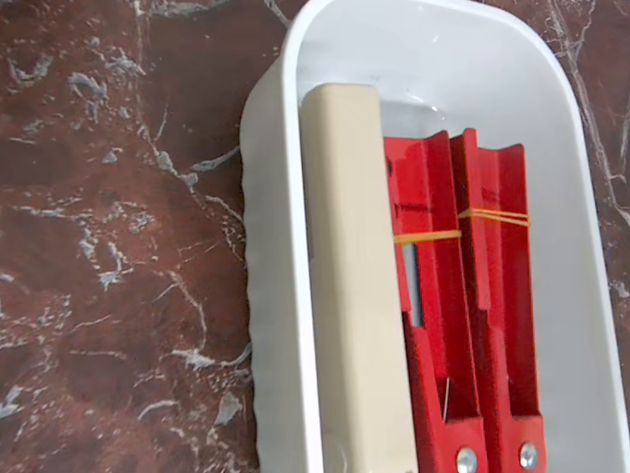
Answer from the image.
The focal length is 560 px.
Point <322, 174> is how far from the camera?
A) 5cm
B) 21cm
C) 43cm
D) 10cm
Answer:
B
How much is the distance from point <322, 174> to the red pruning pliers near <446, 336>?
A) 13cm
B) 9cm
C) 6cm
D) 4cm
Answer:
B
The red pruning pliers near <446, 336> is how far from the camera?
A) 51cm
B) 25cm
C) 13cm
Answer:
B
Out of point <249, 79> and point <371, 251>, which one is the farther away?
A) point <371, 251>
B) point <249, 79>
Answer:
B
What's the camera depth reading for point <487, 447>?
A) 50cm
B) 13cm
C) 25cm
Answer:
C
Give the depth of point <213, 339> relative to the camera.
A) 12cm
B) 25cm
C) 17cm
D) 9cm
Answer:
B
